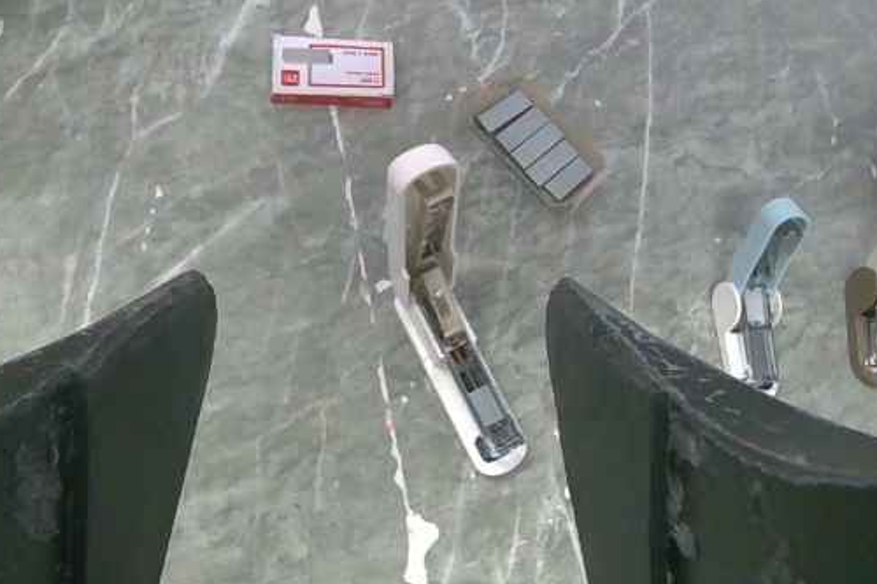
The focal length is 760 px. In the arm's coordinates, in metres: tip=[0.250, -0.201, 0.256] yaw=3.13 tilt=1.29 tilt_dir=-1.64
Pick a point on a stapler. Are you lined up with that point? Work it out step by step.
Stapler: pixel (423, 179)
Spot straight below the gripper: (301, 427)
Offset right in the image ≈ 0.037 m
Offset up in the image ≈ 0.087 m
Image right, in the arm's axes = (cos(yaw), sin(yaw)) = (cos(3.13), sin(3.13)) = (-1.000, 0.012)
Image up, in the arm's axes = (-sin(yaw), cos(yaw)) = (-0.012, -1.000)
Move = offset right × image right + offset up × image up = 0.037 × (-1.000, 0.012) + 0.087 × (-0.012, -1.000) = (-0.038, -0.087) m
Goal = tip + move = (0.250, -0.201) + (-0.038, -0.087) = (0.212, -0.288) m
Distance to move = √((-0.038)² + (-0.087)²) = 0.095 m
Lined up (within 0.02 m)? 0.095 ≥ 0.02, so no
